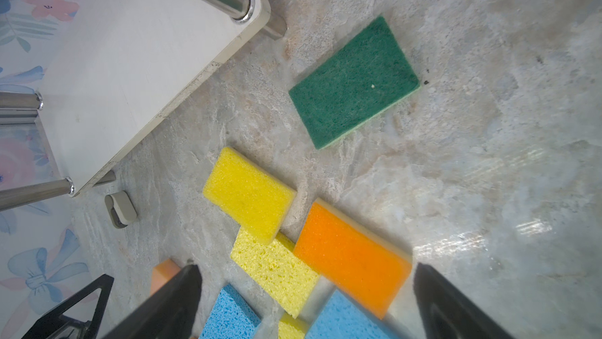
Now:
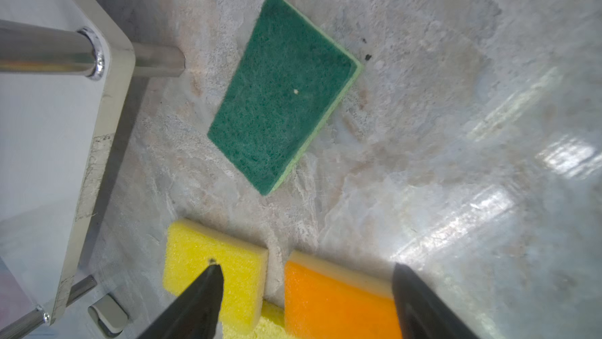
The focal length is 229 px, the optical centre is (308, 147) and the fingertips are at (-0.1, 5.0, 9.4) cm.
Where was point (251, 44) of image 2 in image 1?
[352, 43]
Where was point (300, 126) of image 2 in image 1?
[365, 109]
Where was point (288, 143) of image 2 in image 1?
[351, 118]
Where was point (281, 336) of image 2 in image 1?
[286, 257]
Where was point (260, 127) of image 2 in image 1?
[335, 100]
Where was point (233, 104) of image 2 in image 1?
[320, 77]
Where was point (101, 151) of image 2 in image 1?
[208, 72]
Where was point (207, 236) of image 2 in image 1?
[253, 166]
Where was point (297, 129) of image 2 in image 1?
[362, 111]
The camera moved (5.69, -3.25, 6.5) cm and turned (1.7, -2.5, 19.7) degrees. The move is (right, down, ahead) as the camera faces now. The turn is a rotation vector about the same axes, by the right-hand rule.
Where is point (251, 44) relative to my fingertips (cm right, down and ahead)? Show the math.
Match in image 1: (352, 43)
Lens distortion: small
Corrected for the turn = (352, 43) rotated by (-1.7, 2.5, -19.7) degrees = (325, 40)
Disparity in x = 325 - 251 = 74 px
Pixels from centre = 325 - 308 = 17 px
Depth = (focal length · move right - pixels from centre · move ahead) / disparity = (229 · 5.69 - 17 · 6.5) / 74 = (1303.01 - 110.5) / 74 = 1192.51 / 74 = 16.1 cm
Right of the camera ≈ -4.0 cm
Down from the camera ≈ -6.8 cm
Offset = (right, down, depth) - fingertips = (-4.0, -6.8, 16.1) - (-0.1, 5.0, 9.4) = (-3.9, -11.8, 6.7) cm
Is that point where the fingertips would close? no
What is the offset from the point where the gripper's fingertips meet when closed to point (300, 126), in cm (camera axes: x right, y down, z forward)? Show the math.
Match in image 1: (365, 109)
Lens distortion: small
Corrected for the turn = (365, 109) rotated by (-1.7, 2.5, -19.7) degrees = (360, 97)
Disparity in x = 360 - 300 = 60 px
Pixels from centre = 360 - 308 = 52 px
Depth = (focal length · move right - pixels from centre · move ahead) / disparity = (229 · 5.69 - 52 · 6.5) / 60 = (1303.01 - 338) / 60 = 965.01 / 60 = 16.1 cm
Right of the camera = (x - centre x) · depth / focal length = (300 - 308) · 16.1 / 229 = -0.6 cm
Down from the camera = (y - centre y) · depth / focal length = (126 - 147) · 16.1 / 229 = -1.5 cm
Offset = (right, down, depth) - fingertips = (-0.6, -1.5, 16.1) - (-0.1, 5.0, 9.4) = (-0.5, -6.5, 6.7) cm
Is that point where the fingertips would close? no
